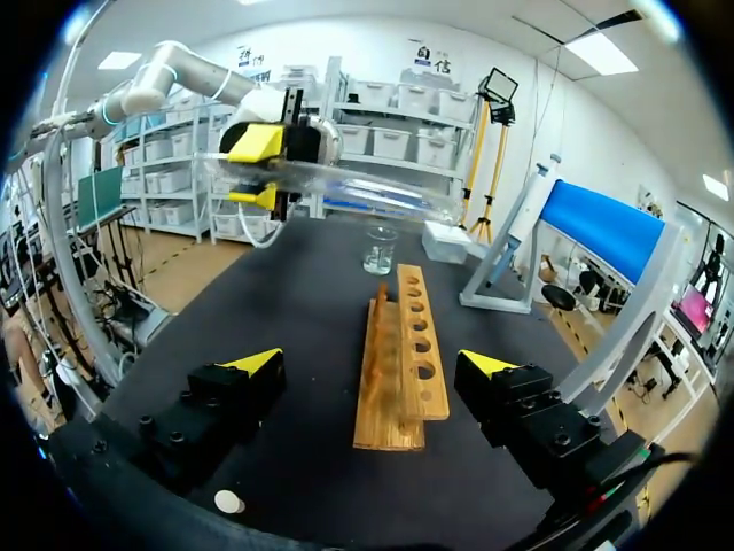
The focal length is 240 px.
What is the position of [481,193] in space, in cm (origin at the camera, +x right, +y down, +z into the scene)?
(111.4, -76.6, 221.2)

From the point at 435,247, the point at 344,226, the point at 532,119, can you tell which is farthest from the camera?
the point at 532,119

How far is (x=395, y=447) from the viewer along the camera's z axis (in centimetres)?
18.0

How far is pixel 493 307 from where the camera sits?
429mm

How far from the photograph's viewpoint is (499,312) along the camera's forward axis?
42.1cm

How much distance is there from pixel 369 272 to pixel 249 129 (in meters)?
0.400

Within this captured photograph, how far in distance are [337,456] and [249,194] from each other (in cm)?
22.8

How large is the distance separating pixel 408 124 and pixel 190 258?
243.7 cm

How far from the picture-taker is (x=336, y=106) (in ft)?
5.122

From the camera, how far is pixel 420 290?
29.8cm

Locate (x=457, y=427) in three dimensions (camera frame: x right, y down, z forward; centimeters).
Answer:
(9.3, 17.3, 21.1)

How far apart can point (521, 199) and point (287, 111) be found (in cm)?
35.9

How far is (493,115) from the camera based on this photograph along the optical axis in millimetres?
1638

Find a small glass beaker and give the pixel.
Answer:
(381, 248)

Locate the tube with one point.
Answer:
[354,191]

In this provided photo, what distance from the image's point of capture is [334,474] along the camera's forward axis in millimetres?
156

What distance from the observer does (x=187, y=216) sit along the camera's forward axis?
2.311 meters

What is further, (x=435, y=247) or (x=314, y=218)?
(x=314, y=218)

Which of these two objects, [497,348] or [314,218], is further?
[314,218]

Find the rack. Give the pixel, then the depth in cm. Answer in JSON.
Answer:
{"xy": [401, 364], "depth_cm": 19.1}
